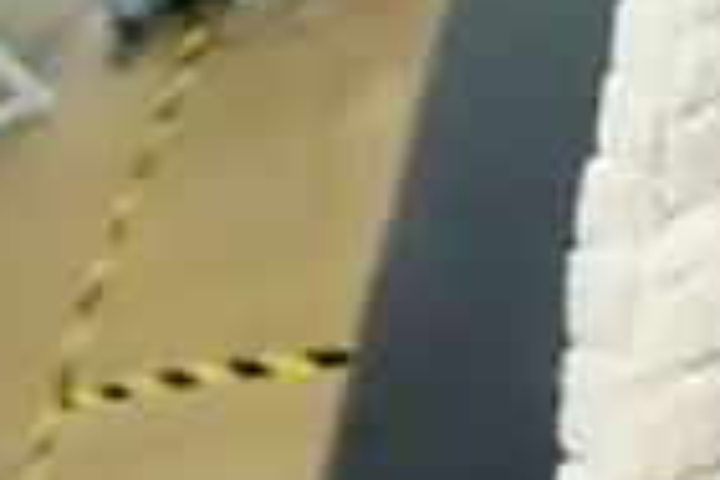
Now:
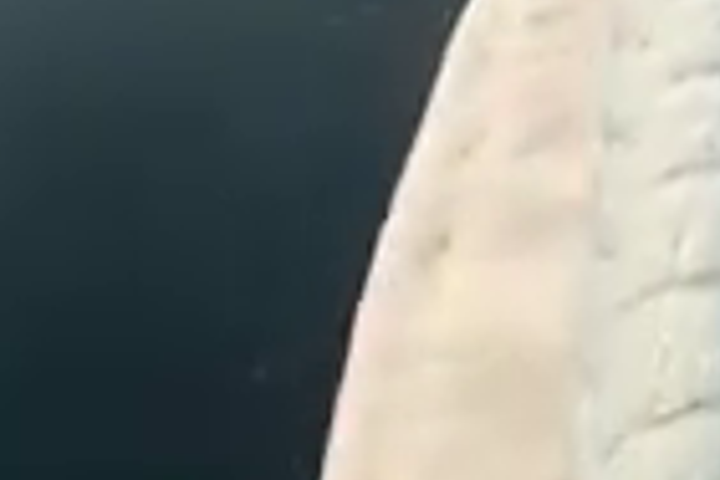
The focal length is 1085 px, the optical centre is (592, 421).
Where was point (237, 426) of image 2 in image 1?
out of view
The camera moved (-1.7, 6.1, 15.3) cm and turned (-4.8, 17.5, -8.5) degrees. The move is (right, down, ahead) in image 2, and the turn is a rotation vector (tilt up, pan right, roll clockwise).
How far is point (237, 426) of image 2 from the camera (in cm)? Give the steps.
In image 1: out of view, so can't triangulate
Estimated depth ≈ 26.6 cm
